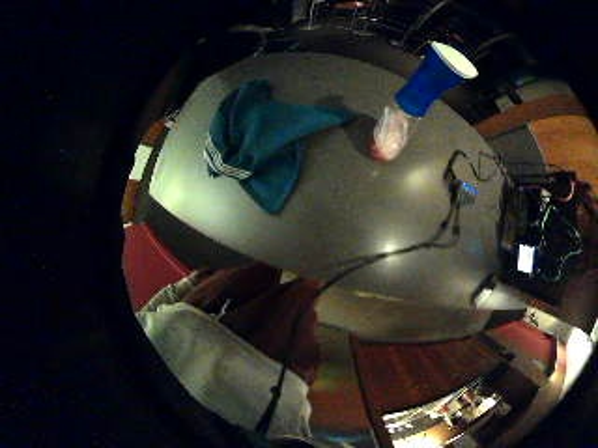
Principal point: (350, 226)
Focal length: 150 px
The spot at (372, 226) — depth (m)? I'd estimate 0.321 m.
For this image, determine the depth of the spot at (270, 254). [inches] I'd estimate 11.8 in.
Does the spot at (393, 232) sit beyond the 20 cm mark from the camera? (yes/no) yes
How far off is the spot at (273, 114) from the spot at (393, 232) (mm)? I get 385 mm.
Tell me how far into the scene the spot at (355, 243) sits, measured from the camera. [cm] Approximately 31.7 cm.
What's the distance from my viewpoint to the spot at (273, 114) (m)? 0.258 m.
